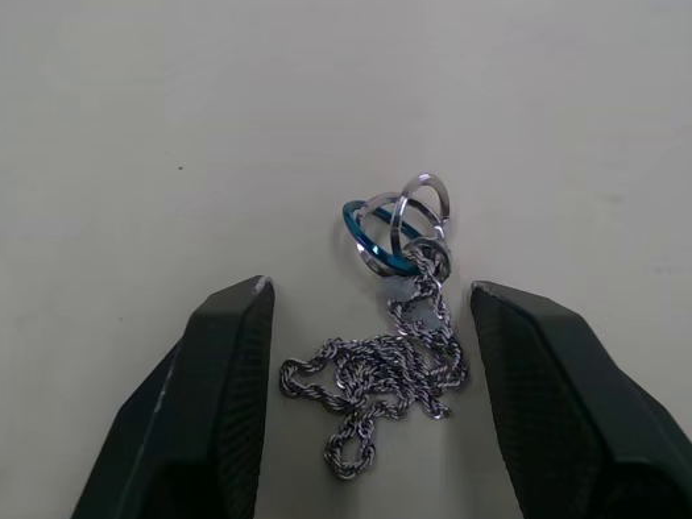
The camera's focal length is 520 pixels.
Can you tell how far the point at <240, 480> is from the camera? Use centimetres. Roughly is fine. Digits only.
7
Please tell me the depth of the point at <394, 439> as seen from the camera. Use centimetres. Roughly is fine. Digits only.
9
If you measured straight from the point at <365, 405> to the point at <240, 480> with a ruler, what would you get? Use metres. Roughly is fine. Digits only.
0.03
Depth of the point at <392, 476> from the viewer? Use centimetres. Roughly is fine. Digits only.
9
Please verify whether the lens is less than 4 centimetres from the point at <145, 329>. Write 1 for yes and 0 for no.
0
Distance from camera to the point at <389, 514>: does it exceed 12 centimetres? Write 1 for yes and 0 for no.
0
